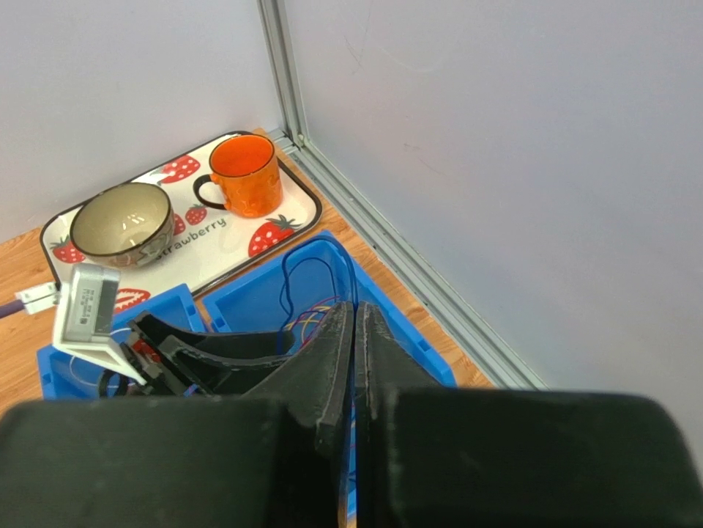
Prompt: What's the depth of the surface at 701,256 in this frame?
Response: 0.310 m.

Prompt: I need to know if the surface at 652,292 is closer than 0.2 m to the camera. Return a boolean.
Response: False

